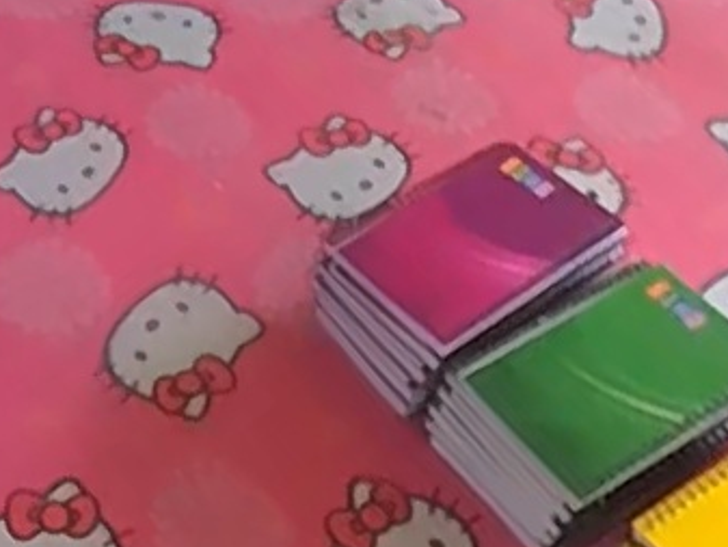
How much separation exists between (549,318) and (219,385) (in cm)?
16.8

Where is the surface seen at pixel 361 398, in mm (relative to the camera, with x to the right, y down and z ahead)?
(-2, 63, 617)

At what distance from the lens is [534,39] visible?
2.690 feet

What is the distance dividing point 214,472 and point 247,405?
43 millimetres

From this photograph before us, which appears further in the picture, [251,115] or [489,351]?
[251,115]

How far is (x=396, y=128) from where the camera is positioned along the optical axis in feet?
2.467

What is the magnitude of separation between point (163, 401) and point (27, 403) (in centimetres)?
6.8

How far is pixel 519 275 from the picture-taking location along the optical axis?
0.618 metres

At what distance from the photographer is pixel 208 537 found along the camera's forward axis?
56.3cm

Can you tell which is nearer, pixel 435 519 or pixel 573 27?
pixel 435 519

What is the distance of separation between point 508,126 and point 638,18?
0.498 feet

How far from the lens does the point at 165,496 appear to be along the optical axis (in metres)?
0.575

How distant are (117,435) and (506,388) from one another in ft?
0.621

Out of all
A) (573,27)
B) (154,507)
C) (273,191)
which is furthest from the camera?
(573,27)

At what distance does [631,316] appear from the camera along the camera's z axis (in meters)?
0.601

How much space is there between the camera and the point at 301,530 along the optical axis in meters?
0.570

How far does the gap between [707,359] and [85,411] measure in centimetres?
30.2

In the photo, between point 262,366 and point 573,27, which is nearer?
point 262,366

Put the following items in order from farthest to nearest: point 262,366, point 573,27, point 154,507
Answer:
point 573,27 → point 262,366 → point 154,507

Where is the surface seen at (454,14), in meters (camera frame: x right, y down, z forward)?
(0.060, -0.175, 0.838)

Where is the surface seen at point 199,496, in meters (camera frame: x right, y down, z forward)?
(-0.078, 0.106, 0.577)

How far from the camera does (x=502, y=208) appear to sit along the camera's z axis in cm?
63.9

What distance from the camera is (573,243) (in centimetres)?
63.8
